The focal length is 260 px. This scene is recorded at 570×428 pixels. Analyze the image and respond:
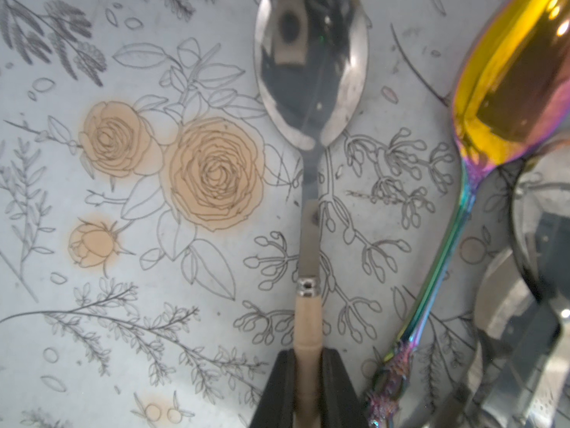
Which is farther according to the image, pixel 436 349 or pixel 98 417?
pixel 98 417

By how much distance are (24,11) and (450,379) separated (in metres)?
0.20

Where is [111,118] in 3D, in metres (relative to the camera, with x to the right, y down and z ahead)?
(-0.065, -0.034, 0.105)

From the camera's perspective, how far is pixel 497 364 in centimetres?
7.7

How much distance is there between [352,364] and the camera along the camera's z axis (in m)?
0.09

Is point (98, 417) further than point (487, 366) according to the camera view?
Yes

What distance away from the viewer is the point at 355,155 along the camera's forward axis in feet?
0.30

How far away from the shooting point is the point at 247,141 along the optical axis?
0.316 ft

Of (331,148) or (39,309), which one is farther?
(39,309)

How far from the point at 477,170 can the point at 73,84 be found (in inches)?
5.87

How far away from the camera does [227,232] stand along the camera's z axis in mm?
100

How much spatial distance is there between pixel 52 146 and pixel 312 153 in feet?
0.33

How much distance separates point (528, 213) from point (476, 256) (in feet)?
0.07

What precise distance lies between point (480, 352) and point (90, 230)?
0.15 metres

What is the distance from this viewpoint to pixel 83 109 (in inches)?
4.18

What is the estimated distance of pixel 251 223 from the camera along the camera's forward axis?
0.321 ft

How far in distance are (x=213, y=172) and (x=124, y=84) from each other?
0.04 m

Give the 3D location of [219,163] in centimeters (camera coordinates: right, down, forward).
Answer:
(-2.4, -1.7, 9.9)

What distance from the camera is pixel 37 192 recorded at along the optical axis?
111 mm

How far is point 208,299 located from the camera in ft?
0.34

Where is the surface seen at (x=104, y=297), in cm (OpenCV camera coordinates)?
(-7.1, 3.1, 10.9)
